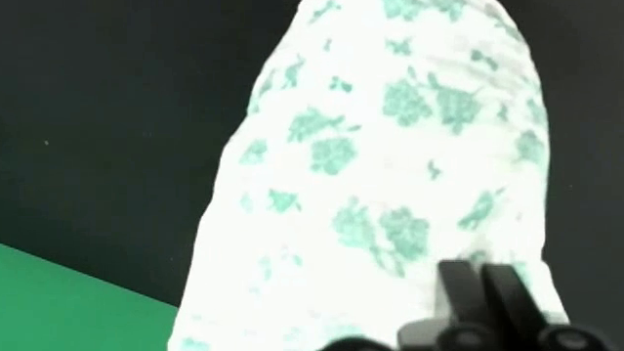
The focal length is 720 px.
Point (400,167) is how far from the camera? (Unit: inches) I'd estimate 7.0 inches.
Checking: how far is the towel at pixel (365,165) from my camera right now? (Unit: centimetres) Somewhere near 17.9 centimetres.
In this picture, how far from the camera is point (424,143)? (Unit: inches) Approximately 7.1 inches.
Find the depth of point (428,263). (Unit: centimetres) About 17.1 centimetres from the camera.
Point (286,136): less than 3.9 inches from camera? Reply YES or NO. NO.
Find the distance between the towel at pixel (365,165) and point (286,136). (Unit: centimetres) Roughly 2.6 centimetres in a straight line.
